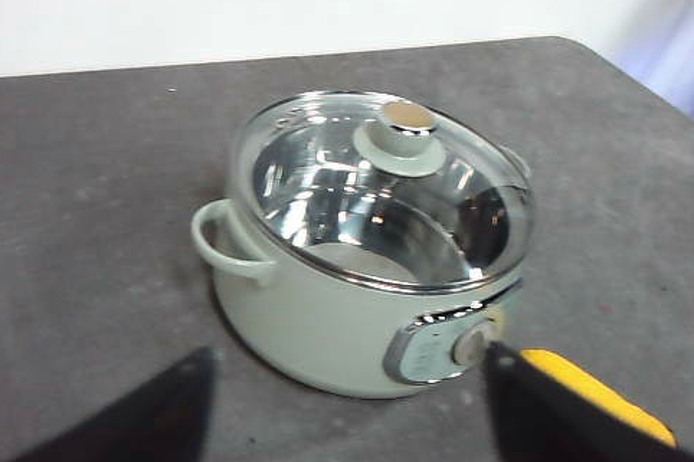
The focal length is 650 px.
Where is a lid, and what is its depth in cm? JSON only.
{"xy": [372, 219], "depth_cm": 60.6}
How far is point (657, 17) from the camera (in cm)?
127.1
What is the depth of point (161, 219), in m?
0.615
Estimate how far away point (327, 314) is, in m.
0.431
